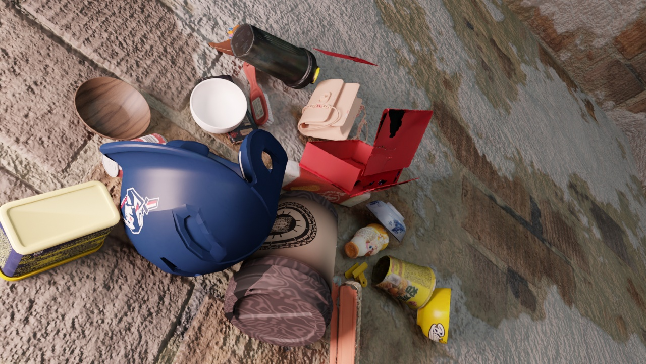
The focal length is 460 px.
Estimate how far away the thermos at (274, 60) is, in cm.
102.1
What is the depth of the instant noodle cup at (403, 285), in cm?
99.5
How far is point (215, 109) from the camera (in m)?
0.863
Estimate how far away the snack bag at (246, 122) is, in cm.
94.8
